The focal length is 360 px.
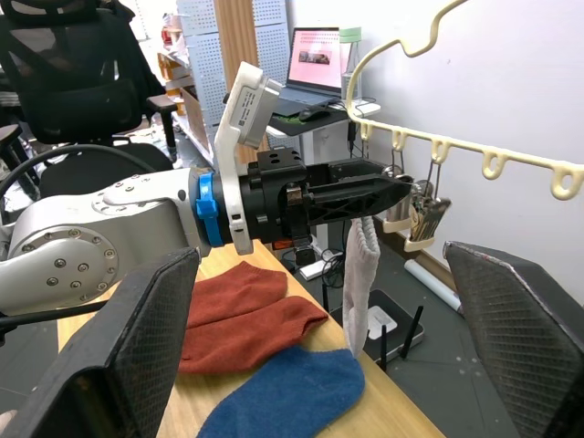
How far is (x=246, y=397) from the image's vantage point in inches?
13.78

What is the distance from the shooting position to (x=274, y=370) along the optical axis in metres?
0.38

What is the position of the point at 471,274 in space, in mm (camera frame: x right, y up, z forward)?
(46, -15, 92)

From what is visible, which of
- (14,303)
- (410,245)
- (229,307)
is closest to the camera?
(14,303)

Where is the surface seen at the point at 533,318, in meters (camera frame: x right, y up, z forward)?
(0.046, -0.020, 0.068)

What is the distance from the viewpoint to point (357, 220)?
0.873 ft

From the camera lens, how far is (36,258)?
182 millimetres

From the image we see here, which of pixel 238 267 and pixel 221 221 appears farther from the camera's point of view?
pixel 238 267

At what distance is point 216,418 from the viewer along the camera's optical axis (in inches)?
12.99

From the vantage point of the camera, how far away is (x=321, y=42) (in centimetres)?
131.1

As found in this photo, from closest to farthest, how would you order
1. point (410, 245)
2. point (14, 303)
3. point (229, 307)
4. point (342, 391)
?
point (14, 303) → point (410, 245) → point (342, 391) → point (229, 307)

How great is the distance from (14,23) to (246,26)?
3.926 feet

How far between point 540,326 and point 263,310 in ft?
1.31

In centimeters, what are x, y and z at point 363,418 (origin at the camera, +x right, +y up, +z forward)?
(6.8, -19.6, 34.3)

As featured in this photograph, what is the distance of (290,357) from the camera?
0.40 m

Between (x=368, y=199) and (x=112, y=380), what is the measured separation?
0.630 feet

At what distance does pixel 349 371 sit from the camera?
0.38 metres

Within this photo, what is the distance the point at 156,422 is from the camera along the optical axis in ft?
0.24

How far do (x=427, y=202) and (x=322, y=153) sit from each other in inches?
39.66

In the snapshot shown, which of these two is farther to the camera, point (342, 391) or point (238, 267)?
point (238, 267)

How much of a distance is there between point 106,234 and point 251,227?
0.271 ft

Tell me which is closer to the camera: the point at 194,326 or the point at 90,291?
the point at 90,291
